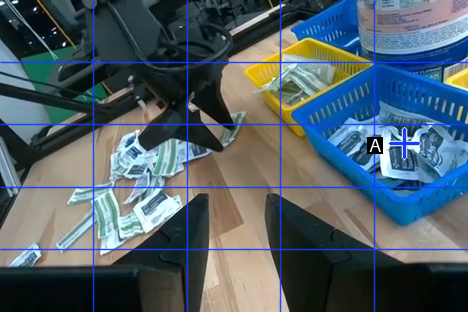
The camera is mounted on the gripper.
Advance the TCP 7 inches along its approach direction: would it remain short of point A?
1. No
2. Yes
1
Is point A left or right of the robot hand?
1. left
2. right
2
